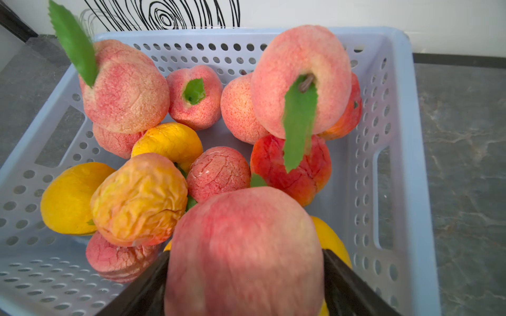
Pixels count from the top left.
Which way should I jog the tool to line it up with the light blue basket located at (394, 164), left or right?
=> Right.
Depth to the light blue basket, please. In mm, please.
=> About 115 mm.
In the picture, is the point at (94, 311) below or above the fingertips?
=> Below.
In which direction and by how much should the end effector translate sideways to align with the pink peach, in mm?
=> Left by 2 mm.
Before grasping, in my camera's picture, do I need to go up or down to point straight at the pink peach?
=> Up.
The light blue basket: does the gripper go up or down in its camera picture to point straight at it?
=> Up.
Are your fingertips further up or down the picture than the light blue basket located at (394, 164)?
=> Down.
